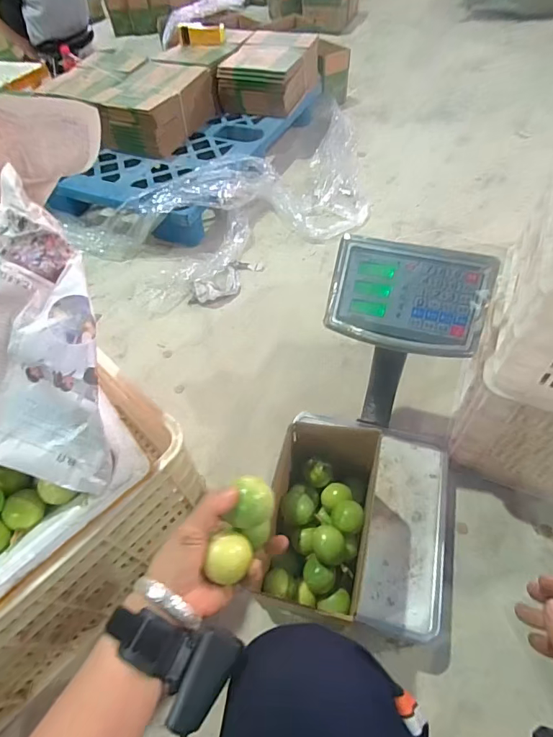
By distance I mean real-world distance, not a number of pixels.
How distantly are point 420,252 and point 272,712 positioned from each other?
1.916 ft

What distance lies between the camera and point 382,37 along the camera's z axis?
2.065 metres

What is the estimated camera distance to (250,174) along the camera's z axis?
1.314m

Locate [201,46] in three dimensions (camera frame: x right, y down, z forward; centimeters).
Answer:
(-27.0, -116.6, 151.5)

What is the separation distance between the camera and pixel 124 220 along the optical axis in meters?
1.277

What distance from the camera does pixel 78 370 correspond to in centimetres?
47.1

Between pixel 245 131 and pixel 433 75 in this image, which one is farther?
pixel 433 75

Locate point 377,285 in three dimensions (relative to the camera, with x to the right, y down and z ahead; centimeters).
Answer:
(15.8, -13.0, 65.5)

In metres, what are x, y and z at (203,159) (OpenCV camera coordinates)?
(-0.237, -0.678, 1.356)

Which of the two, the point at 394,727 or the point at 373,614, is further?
the point at 373,614

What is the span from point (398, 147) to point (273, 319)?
3.078ft

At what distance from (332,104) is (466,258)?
1.339 meters

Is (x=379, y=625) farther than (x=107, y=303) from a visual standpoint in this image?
No

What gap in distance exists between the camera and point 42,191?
1.729ft

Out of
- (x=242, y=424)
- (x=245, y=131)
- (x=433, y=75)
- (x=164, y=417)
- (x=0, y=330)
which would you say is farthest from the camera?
(x=433, y=75)

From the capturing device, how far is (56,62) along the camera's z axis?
1.929 m

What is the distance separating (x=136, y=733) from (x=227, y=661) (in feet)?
0.249

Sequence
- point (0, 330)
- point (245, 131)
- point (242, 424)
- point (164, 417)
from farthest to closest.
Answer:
point (245, 131) → point (242, 424) → point (164, 417) → point (0, 330)

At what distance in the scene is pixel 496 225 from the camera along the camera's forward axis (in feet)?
3.959

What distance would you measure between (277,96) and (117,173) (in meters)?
0.600

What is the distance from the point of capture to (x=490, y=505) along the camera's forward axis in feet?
2.581

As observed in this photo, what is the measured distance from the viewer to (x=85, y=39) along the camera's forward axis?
1.957 metres

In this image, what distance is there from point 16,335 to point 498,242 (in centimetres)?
118.7
